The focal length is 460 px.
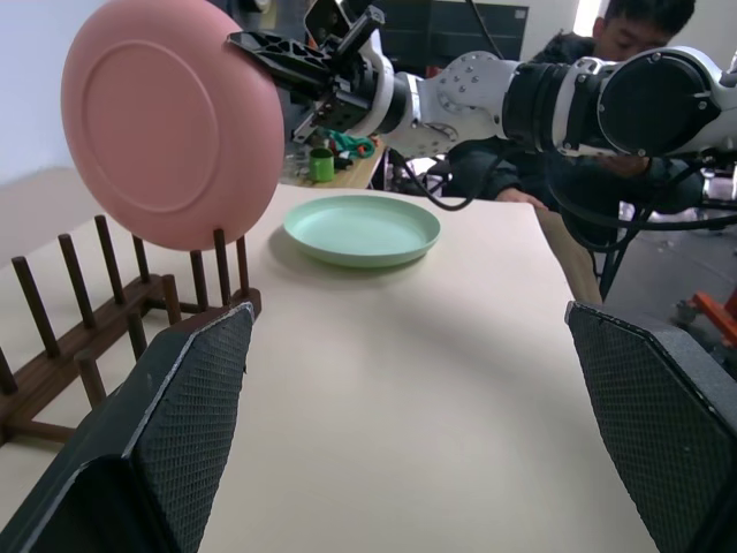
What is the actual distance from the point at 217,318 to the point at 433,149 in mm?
358

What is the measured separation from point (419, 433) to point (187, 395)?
0.248m

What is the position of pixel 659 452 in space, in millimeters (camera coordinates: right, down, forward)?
(46, 27, 71)

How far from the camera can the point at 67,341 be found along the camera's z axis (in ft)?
1.122

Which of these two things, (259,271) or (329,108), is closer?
(329,108)

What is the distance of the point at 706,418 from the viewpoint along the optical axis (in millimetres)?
62

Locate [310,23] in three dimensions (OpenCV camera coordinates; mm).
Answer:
(-48, -212, 371)

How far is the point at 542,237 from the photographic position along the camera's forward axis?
60.4 centimetres

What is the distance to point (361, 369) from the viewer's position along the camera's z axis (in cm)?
35.0

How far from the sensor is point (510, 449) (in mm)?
286

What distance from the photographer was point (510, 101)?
35.5 cm

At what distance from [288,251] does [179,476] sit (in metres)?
0.468

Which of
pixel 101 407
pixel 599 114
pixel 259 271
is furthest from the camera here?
pixel 259 271

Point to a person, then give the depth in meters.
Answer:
(610,47), 0.930 meters

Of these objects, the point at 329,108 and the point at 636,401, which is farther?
the point at 329,108

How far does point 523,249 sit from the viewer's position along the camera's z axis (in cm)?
56.6

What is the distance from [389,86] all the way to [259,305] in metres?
0.215

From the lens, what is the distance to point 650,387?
73mm
